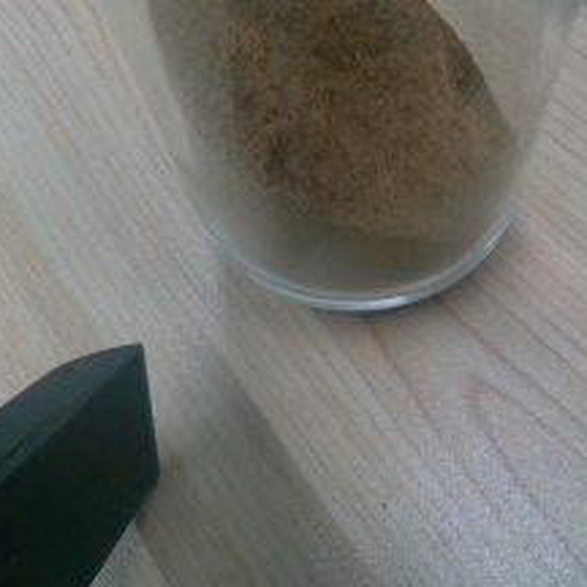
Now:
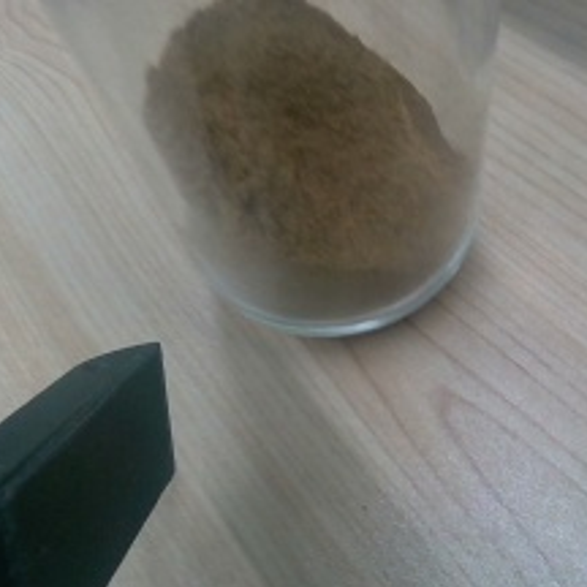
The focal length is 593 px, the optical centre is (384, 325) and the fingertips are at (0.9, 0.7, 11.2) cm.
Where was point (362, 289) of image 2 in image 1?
[396, 259]
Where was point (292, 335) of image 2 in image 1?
[306, 307]
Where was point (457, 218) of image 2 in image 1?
[502, 189]
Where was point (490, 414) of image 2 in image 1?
[525, 406]
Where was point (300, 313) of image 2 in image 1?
[320, 283]
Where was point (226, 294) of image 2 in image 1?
[234, 255]
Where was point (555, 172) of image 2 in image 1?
out of view
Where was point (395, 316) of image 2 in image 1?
[426, 293]
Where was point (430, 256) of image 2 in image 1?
[472, 228]
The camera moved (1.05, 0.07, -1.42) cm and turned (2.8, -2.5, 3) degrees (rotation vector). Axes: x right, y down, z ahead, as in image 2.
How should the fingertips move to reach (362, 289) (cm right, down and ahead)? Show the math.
Match in image 1: (396, 259)
Lens distortion: small
Corrected for the turn = (396, 259) rotated by (-2.8, 2.5, -3) degrees = (419, 287)
Shift in x = 419 − 362 = 57 px
Pixels from centre = 419 − 384 = 35 px
Depth = (focal length × move right − pixels from centre × move ahead) / shift = (593 × 1.05 − 35 × (-1.42)) / 57 = (622.65 − (-49.7)) / 57 = 672.35 / 57 = 11.8 cm
Right of the camera = (x − centre x) × depth / focal length = (362 − 384) × 11.8 / 593 = -0.4 cm
Down from the camera = (y − centre y) × depth / focal length = (289 − 325) × 11.8 / 593 = -0.7 cm
From the fingertips = (right, down, depth) − fingertips = (-0.4, -0.7, 11.8) − (0.9, 0.7, 11.2) = (-1.3, -1.4, 0.6) cm
Is that point where the fingertips would close? maybe
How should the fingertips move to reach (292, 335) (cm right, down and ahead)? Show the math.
Match in image 1: (306, 307)
Lens distortion: small
Corrected for the turn = (306, 307) rotated by (-2.8, 2.5, -3) degrees = (332, 339)
Shift in x = 332 − 292 = 40 px
Pixels from centre = 332 − 384 = -52 px
Depth = (focal length × move right − pixels from centre × move ahead) / shift = (593 × 1.05 − (-52) × (-1.42)) / 40 = (622.65 − 73.84) / 40 = 548.81 / 40 = 13.7 cm
Right of the camera = (x − centre x) × depth / focal length = (292 − 384) × 13.7 / 593 = -2.1 cm
Down from the camera = (y − centre y) × depth / focal length = (335 − 325) × 13.7 / 593 = 0.2 cm
From the fingertips = (right, down, depth) − fingertips = (-2.1, 0.2, 13.7) − (0.9, 0.7, 11.2) = (-3.0, -0.5, 2.5) cm
Is that point where the fingertips would close? no
